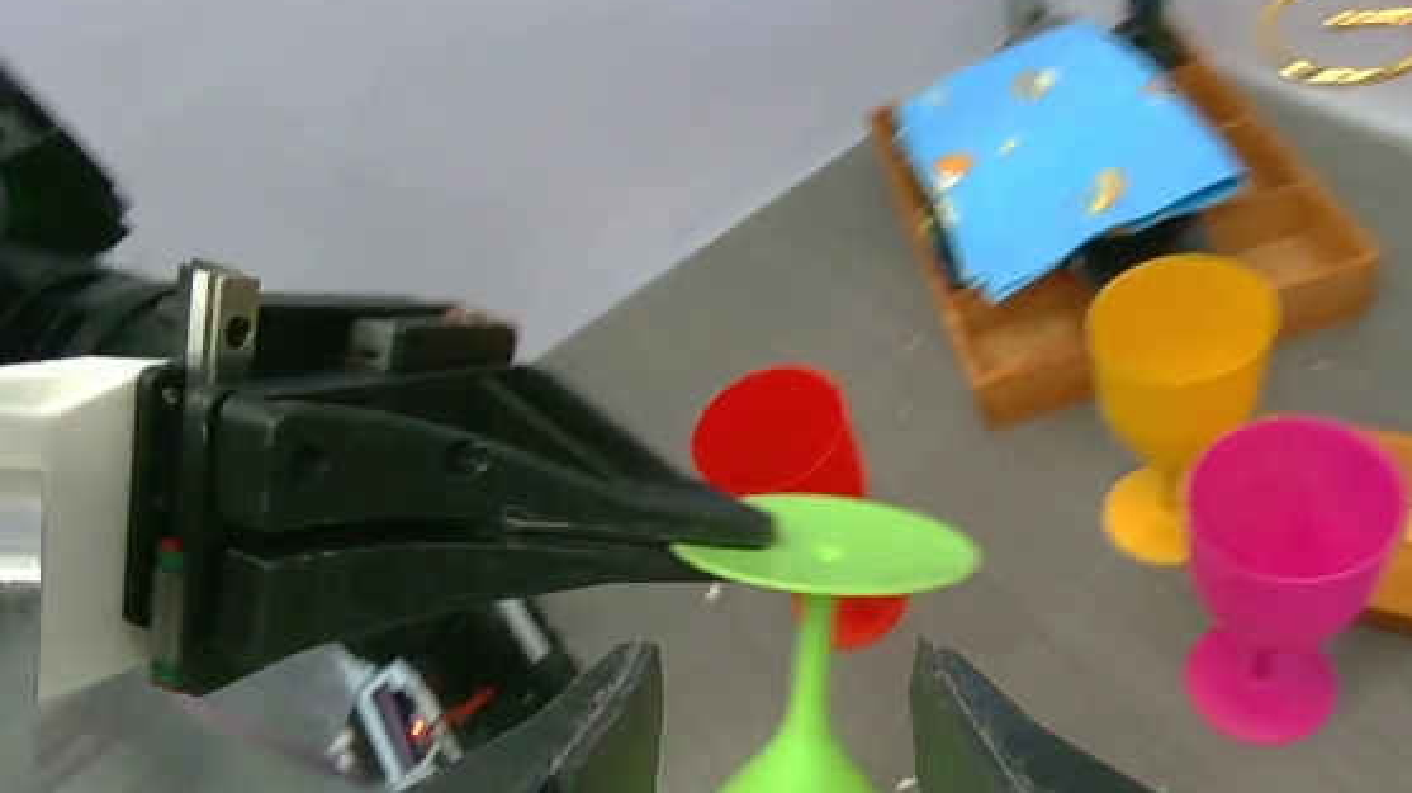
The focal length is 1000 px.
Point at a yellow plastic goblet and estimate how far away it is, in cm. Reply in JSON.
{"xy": [1180, 328], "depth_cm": 51.3}
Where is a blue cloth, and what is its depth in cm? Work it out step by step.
Pixel: (1022, 140)
Endpoints: (936, 206), (1178, 94)
Span in pixels = sqrt((1178 - 936)^2 + (206 - 94)^2) = 267 px
Actual span: about 17.9 cm
Distance from the camera = focal length * actual span / span in pixels = 1000 * 17.9 / 267 = 67.0 cm
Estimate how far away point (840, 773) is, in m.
0.255
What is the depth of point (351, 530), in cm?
19.1
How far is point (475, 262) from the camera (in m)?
0.832
